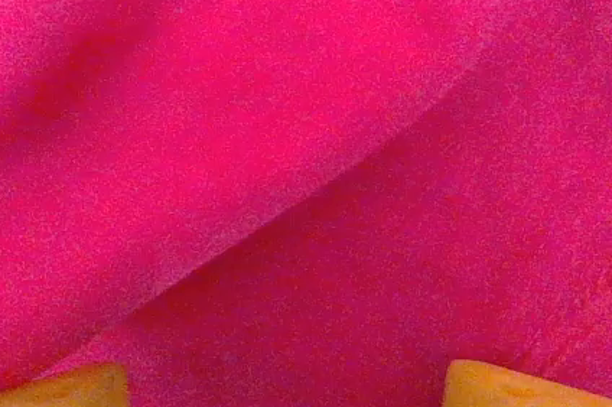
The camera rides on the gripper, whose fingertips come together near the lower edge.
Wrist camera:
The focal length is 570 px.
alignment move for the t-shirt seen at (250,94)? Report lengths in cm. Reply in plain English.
0 centimeters left and 5 centimeters up should do it.
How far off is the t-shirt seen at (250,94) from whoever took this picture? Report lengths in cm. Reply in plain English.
8 centimeters or so.
